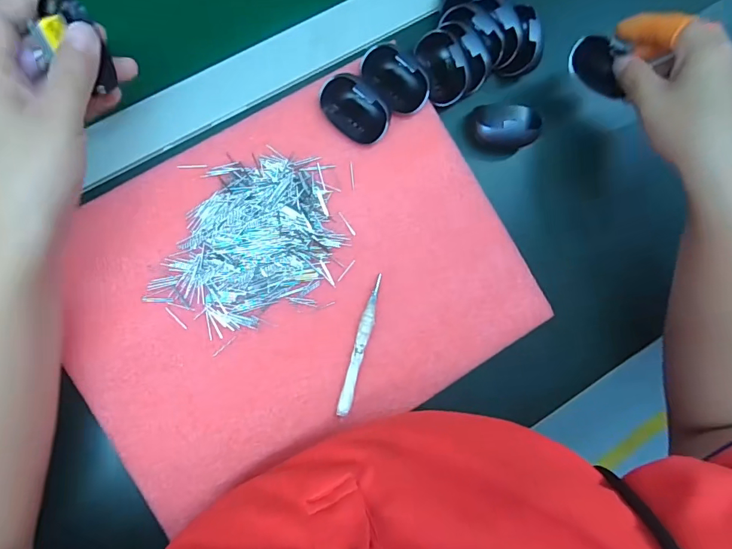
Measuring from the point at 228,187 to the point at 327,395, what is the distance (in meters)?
0.177

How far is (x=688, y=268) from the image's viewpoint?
0.346 m

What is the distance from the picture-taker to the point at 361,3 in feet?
1.263

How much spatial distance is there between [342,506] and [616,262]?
12.67 inches

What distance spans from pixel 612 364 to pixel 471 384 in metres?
0.135

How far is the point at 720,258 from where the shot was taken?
0.326m

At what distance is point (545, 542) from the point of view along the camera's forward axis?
18.1 cm

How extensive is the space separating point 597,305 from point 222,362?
31.9 cm

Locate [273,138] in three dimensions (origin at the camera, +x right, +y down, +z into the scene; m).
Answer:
(-0.073, -0.106, 0.346)

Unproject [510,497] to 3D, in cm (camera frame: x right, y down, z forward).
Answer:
(6.4, 9.9, 20.1)

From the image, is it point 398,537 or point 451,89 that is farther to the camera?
point 451,89

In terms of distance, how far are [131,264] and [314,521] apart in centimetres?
22.2

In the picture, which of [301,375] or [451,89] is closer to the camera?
[301,375]

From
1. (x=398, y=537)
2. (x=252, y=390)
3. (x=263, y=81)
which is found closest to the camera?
(x=398, y=537)

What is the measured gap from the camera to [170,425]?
1.040 ft

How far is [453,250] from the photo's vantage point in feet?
1.227

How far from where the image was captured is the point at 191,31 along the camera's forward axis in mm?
374

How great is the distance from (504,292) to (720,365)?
0.156 metres

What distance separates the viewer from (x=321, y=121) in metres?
0.353

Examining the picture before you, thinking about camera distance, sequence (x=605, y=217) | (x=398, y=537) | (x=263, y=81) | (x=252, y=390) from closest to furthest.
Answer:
(x=398, y=537) < (x=252, y=390) < (x=263, y=81) < (x=605, y=217)

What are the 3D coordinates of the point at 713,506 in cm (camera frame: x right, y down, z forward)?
(13.8, 9.3, 18.6)

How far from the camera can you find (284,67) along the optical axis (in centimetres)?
36.9
